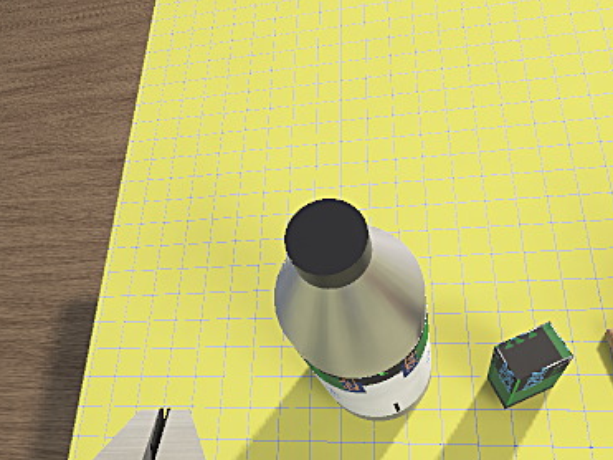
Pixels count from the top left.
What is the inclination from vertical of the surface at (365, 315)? Approx. 28°.
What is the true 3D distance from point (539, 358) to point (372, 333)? Approx. 4 inches.
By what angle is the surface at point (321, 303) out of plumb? Approx. 28°.
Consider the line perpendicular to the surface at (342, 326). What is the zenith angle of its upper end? Approx. 62°.
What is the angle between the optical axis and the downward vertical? Approx. 28°.
